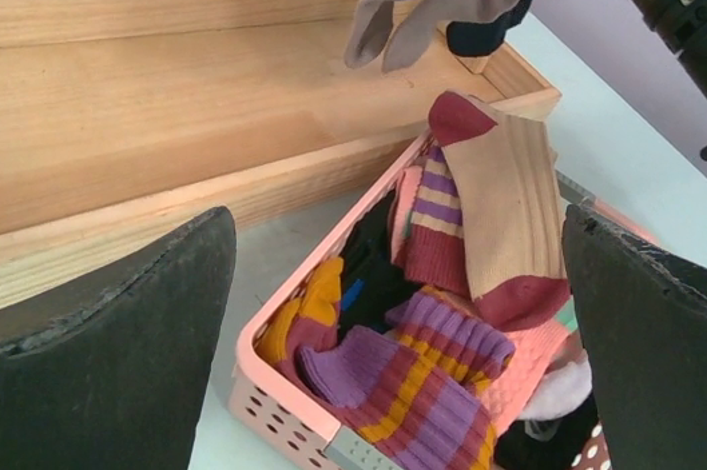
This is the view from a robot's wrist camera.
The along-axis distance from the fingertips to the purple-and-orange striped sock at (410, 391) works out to 2 centimeters.
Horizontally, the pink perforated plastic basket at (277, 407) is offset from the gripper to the left.
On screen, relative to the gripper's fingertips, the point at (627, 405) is lower.
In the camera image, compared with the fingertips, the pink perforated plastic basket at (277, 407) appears lower.
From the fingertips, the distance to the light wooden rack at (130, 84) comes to 40 centimeters.
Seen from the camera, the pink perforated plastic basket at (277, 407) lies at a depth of 28 centimeters.
